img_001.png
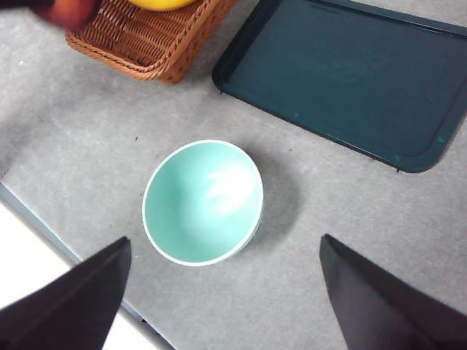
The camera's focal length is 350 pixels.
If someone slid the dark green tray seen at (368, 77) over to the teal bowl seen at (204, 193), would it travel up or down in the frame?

down

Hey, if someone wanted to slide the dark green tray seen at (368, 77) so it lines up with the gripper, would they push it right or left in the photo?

left

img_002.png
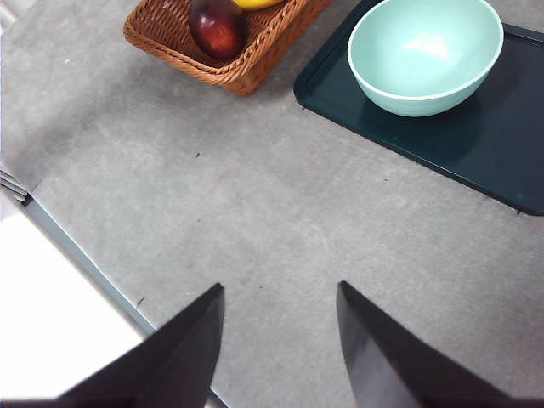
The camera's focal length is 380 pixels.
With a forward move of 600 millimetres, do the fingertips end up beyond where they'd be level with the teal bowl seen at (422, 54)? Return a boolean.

True

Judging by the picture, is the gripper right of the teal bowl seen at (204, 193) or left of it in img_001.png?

right

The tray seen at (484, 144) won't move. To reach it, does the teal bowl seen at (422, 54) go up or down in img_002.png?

down

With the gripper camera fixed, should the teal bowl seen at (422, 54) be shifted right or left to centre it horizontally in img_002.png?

left

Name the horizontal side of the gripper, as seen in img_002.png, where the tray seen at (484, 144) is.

right

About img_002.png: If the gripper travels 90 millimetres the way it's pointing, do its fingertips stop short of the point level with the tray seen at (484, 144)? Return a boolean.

True

